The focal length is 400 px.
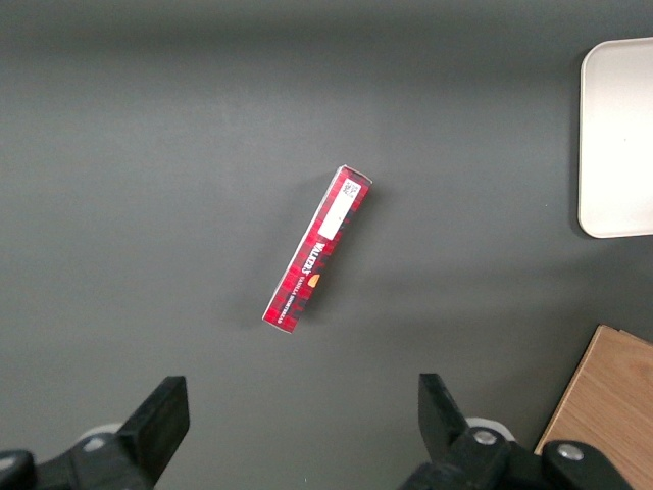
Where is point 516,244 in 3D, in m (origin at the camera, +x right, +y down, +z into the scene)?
(0.266, -0.008, 0.559)

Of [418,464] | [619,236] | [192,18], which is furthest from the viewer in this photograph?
[418,464]

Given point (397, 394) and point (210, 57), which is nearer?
point (210, 57)

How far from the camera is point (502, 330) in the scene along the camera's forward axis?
22.82 inches

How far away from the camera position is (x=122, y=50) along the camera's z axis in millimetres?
514

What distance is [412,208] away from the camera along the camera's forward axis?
0.55 meters

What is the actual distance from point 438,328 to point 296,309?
0.22 metres

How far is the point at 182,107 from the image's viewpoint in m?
0.53

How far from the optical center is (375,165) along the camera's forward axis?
540mm

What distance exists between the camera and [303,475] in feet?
2.03

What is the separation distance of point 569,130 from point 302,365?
50.0 centimetres

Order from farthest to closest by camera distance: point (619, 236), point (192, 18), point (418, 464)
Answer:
point (418, 464) > point (619, 236) > point (192, 18)

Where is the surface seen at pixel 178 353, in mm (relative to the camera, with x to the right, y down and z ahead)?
(-223, 152, 580)

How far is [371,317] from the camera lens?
575 mm

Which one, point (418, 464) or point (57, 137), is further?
point (418, 464)

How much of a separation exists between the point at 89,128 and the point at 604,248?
0.74 m

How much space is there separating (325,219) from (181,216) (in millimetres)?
215

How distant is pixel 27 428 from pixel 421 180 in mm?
693

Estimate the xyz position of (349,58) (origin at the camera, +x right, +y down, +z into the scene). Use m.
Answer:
(0.026, -0.251, 0.517)

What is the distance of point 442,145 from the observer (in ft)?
1.76

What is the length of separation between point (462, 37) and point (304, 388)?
0.53 m

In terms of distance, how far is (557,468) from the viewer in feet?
0.29
